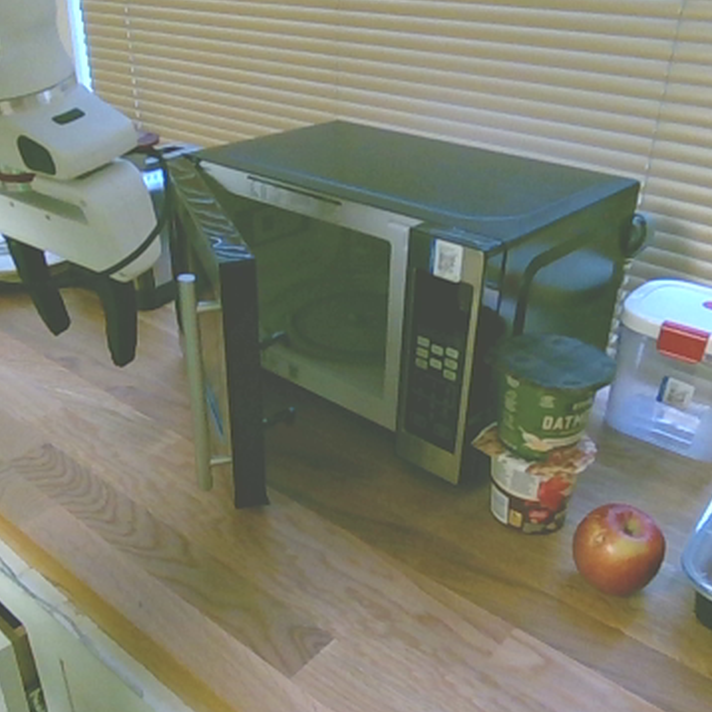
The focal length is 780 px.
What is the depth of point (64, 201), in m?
0.542
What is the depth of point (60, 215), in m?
0.551
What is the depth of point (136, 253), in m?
0.540
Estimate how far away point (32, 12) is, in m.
0.485
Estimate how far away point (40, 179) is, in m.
0.522
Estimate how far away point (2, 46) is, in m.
0.479
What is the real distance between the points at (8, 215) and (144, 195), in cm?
13.4
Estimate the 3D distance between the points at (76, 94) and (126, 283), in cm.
13.7
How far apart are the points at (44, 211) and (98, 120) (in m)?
0.085
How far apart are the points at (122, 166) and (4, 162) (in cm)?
7.6
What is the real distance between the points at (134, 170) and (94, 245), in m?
0.059
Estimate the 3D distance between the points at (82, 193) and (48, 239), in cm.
8.8
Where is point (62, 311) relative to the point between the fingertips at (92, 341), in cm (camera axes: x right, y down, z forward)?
-3.0, -2.7, 1.5
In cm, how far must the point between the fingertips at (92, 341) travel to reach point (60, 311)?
4.3
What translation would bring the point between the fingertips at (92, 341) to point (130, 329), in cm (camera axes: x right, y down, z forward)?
4.1, -0.7, -4.0
